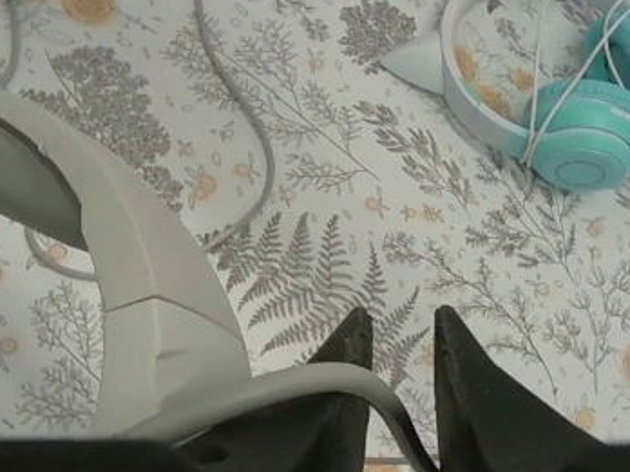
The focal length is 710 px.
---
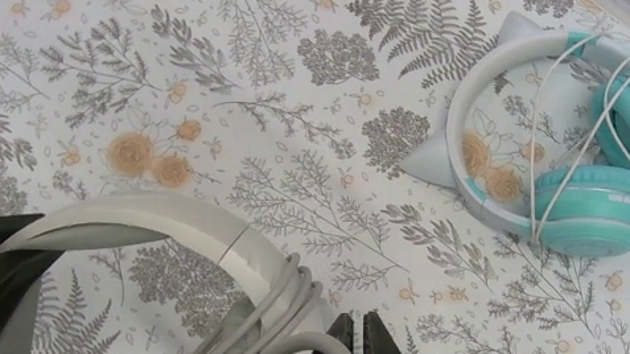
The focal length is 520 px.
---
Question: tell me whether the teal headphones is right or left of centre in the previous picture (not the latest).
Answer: Right.

